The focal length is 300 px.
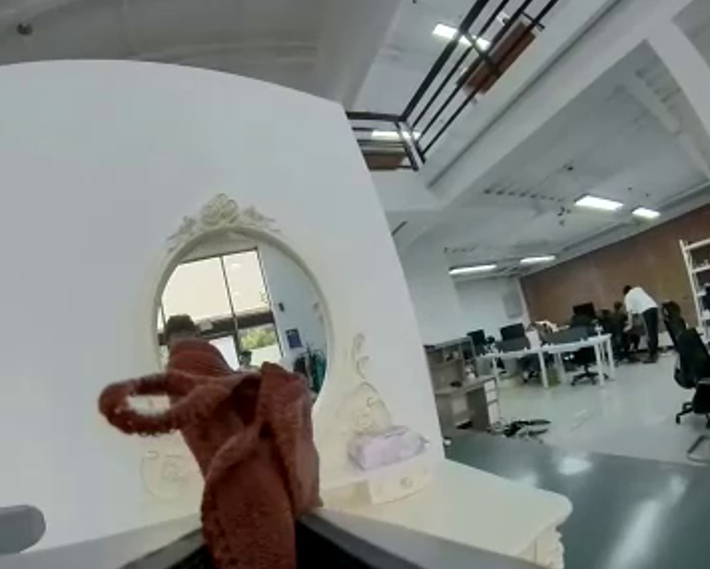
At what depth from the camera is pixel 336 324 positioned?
79.0cm

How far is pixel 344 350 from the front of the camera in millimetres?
779

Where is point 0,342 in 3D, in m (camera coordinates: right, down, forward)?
(-0.899, 0.097, 0.437)

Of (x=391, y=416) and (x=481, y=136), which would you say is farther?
(x=481, y=136)

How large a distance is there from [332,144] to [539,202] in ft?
13.187

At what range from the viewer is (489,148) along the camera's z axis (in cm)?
257.7

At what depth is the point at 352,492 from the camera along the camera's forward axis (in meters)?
0.621

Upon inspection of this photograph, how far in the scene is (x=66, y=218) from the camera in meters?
0.603

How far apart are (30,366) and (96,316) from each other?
23.1 cm

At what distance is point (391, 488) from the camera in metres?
0.613

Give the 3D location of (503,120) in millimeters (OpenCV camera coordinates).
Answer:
(1223, -1327, 2385)

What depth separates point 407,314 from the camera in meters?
0.940

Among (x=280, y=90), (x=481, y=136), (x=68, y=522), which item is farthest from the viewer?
(x=481, y=136)

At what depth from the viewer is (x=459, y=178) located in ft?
9.655

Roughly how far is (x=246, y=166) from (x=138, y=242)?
38.8cm

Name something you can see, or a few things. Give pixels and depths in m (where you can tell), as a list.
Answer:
- mirror (238, 312)
- cloth (246, 496): 0.069 m

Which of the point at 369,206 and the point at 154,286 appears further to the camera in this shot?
the point at 369,206

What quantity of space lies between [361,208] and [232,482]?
0.974 meters
